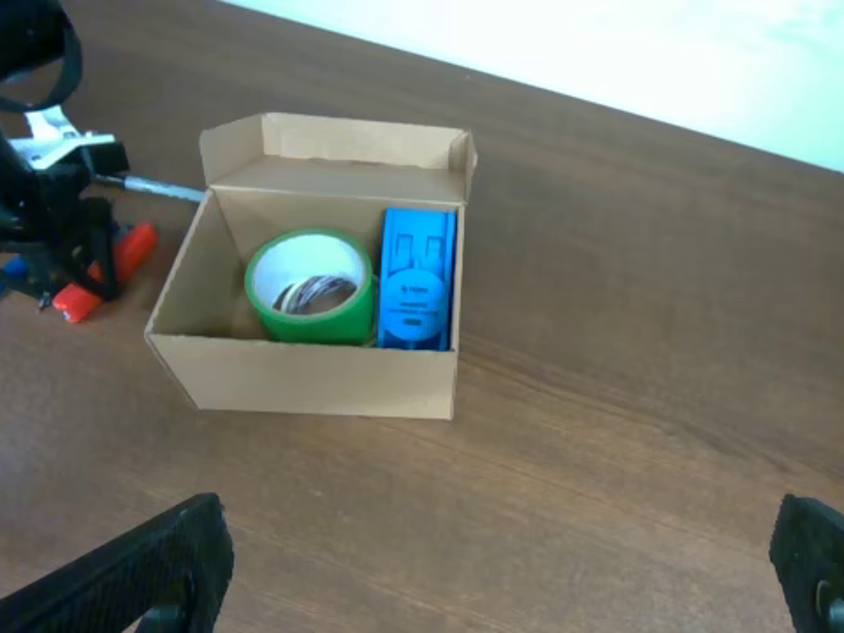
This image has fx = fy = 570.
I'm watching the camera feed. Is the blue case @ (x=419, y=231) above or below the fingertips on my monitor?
above
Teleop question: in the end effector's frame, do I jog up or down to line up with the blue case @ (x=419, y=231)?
down
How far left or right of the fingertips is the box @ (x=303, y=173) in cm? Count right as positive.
-16.4
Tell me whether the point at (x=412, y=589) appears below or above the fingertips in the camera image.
below
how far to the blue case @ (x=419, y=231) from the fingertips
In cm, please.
36.1
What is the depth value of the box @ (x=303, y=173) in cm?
45.1
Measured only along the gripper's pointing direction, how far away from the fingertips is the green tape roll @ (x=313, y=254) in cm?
34.6
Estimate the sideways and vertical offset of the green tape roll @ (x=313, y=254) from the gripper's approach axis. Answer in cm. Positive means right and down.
-15.1, 6.9
